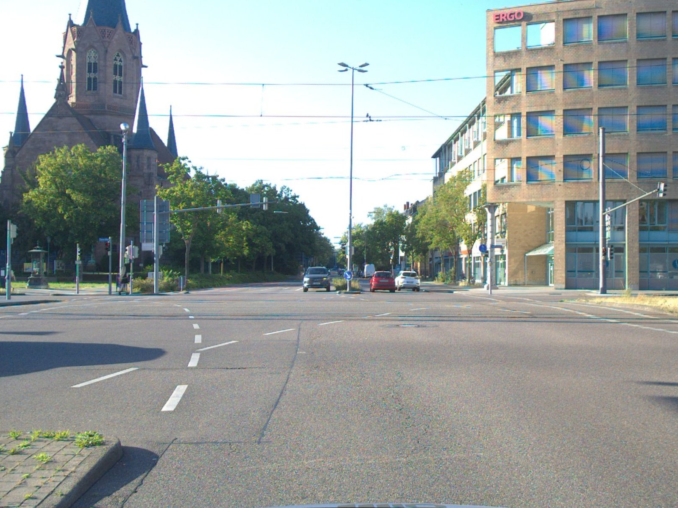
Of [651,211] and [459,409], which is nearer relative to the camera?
[459,409]

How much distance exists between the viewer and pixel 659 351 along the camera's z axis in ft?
37.4

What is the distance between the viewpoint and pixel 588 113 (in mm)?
54280

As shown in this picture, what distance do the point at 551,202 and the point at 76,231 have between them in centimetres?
4887

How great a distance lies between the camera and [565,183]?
54522 mm

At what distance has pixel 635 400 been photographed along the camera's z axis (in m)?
7.41

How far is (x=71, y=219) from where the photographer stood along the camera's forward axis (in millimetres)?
73604

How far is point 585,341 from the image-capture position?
12861 millimetres

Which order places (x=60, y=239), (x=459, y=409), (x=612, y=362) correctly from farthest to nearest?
(x=60, y=239) → (x=612, y=362) → (x=459, y=409)

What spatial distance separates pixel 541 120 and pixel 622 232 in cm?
1073

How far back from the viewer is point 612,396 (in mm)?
7540

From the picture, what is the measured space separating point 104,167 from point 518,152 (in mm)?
48215

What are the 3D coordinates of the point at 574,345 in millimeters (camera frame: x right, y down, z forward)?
(4217, 1564, 12145)

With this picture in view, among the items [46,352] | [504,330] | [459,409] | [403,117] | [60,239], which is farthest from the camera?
[60,239]

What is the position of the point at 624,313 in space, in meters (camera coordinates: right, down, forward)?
(8.87, 1.76, 21.06)

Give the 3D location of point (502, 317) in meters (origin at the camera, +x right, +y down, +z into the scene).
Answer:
(4.73, 1.74, 19.61)

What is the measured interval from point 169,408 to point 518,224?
62.3 metres

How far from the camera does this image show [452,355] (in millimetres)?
10872

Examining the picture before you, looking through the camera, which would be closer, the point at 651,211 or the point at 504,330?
the point at 504,330

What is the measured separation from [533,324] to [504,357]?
6667mm

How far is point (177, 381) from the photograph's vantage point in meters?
8.85

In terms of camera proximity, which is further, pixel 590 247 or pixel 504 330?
pixel 590 247

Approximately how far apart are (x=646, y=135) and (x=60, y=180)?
57.9 metres
